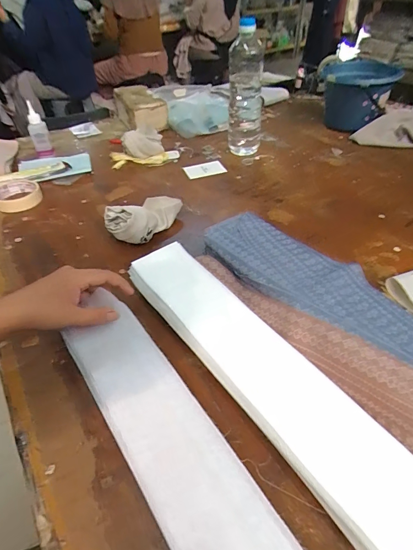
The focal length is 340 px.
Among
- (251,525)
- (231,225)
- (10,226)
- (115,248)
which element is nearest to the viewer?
(251,525)

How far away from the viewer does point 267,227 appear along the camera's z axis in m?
0.495

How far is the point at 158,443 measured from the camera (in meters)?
0.320

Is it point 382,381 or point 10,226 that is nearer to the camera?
point 382,381

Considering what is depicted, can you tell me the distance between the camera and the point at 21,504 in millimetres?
987

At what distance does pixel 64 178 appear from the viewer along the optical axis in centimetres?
76.2

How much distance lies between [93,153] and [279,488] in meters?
0.830

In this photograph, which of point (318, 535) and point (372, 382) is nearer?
point (318, 535)

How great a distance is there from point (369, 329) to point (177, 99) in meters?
1.014

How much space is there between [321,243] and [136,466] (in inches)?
17.15

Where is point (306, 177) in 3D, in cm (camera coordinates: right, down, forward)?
(21.7, -21.1, 73.1)

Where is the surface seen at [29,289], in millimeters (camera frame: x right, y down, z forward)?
(-196, 16, 373)

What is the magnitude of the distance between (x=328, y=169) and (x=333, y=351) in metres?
0.532

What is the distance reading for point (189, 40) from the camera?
2.325 m

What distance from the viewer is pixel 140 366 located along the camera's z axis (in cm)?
38.9

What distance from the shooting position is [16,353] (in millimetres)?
424

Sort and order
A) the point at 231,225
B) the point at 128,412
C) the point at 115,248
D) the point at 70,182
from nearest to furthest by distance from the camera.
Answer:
the point at 128,412 < the point at 231,225 < the point at 115,248 < the point at 70,182

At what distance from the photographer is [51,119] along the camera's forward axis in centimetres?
220.4

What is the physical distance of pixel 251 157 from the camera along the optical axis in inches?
32.05

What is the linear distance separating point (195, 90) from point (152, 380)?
106.6 cm

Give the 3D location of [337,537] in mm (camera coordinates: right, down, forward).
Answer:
(108, 216, 277)

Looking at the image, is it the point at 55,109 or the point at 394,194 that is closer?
the point at 394,194

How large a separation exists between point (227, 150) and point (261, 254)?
485 millimetres
